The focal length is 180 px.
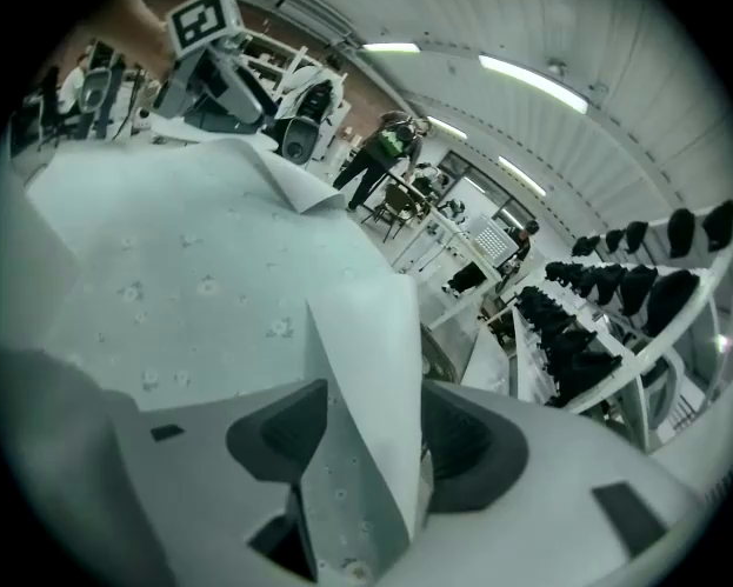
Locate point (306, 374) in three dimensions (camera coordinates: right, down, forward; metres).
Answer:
(-0.053, 0.071, 0.144)

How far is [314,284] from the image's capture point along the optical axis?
0.223 m

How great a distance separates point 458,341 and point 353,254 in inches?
73.83

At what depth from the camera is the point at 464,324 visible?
7.073ft

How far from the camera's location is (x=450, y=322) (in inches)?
75.93

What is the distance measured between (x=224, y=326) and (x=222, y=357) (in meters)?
0.028

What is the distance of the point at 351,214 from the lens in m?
2.335

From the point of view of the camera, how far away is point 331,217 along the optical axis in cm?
37.5

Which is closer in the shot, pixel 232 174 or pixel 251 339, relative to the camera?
pixel 251 339

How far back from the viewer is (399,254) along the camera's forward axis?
65.22 inches

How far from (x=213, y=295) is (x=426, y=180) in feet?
12.067

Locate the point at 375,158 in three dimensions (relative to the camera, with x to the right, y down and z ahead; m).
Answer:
(0.100, -1.593, 1.784)

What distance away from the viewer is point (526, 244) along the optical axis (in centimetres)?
181.4

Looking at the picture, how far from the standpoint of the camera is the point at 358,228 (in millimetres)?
408

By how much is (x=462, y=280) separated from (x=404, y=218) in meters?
1.283

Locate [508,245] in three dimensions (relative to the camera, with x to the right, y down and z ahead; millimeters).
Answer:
(1145, -391, 1164)

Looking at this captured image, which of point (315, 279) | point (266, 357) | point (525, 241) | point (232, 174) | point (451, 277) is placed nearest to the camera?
point (266, 357)

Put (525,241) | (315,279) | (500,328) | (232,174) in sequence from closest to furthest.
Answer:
(315,279) → (232,174) → (525,241) → (500,328)

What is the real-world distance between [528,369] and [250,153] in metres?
1.454

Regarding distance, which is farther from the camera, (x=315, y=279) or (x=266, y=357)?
(x=315, y=279)

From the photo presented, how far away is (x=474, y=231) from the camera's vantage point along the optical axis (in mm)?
1317

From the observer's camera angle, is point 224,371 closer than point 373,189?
Yes

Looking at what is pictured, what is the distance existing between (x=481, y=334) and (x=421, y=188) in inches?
107.30
